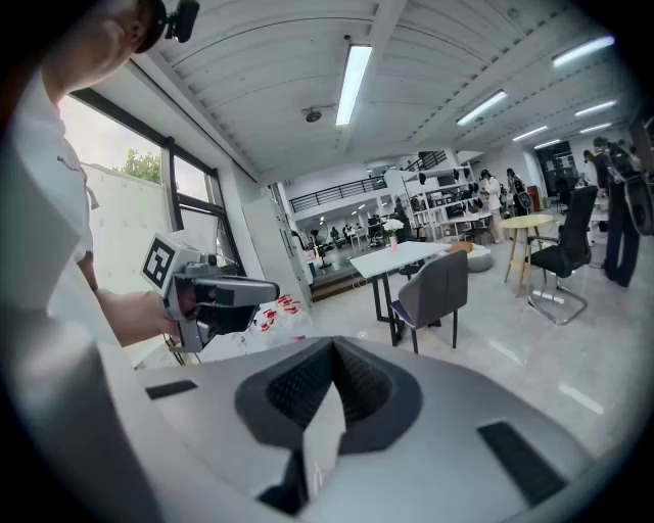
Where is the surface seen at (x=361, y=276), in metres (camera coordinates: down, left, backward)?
(0.335, -0.551, -2.981)

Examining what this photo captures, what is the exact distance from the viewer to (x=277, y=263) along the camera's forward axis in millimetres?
2029

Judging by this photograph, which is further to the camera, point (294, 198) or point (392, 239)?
point (294, 198)

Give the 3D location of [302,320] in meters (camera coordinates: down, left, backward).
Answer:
(0.605, 0.299, -1.453)

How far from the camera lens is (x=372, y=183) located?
14.868 ft

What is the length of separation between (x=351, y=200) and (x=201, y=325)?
479.6 centimetres

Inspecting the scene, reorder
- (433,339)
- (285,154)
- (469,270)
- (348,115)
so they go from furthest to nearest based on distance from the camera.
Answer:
(285,154) → (469,270) → (348,115) → (433,339)

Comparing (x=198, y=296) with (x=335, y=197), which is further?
(x=335, y=197)

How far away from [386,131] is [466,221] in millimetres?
2479

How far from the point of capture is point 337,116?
154.6 centimetres

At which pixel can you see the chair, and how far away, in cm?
(438,293), 69.5 cm

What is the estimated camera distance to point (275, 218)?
1.95 metres

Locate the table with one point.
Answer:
[403,257]

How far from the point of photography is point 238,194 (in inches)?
73.78

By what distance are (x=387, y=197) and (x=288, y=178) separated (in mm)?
3086

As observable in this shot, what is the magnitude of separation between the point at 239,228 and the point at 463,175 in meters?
5.29

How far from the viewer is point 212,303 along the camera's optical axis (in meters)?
0.16

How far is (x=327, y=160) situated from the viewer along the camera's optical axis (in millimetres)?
3045

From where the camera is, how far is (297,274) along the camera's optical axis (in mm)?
2264
